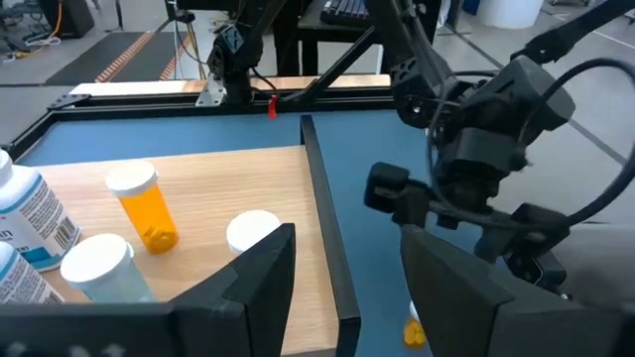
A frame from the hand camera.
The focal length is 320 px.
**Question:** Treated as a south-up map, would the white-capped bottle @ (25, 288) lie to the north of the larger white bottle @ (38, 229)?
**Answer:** yes

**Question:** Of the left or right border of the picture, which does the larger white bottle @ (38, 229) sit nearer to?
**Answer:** left

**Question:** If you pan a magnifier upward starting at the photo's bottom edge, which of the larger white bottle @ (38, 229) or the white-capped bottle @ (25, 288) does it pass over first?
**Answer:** the white-capped bottle

